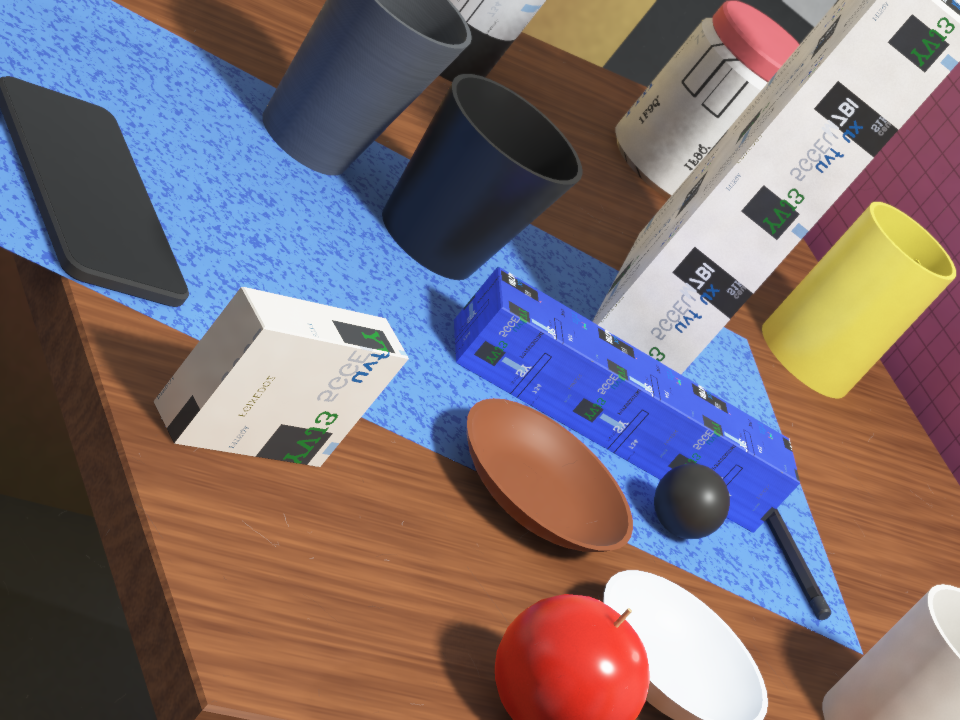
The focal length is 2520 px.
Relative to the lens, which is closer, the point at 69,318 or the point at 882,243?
the point at 69,318

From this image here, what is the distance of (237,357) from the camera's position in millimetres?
1078

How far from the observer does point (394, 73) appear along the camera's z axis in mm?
1346

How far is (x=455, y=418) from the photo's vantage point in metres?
1.276

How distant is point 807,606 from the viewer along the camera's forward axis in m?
1.366

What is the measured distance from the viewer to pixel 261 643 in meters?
1.032

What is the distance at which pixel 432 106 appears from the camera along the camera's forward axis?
1.556m

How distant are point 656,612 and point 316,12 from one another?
0.500m

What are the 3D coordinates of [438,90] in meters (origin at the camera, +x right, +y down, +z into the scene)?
(-0.026, -0.169, 1.581)

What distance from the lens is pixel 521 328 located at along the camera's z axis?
131.1 centimetres

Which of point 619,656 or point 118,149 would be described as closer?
point 619,656

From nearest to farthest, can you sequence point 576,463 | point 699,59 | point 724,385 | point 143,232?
point 143,232, point 576,463, point 724,385, point 699,59

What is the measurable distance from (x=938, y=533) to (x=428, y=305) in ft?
1.290

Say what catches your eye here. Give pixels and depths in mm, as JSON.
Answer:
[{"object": "ball", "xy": [692, 501], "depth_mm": 1305}, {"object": "bowl", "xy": [688, 652], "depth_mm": 1234}]

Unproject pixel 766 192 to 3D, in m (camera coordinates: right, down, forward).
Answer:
(0.155, -0.091, 1.367)

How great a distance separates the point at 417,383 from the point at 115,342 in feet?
0.650

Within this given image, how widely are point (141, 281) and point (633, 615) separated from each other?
0.287 m

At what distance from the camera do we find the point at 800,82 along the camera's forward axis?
1366 mm
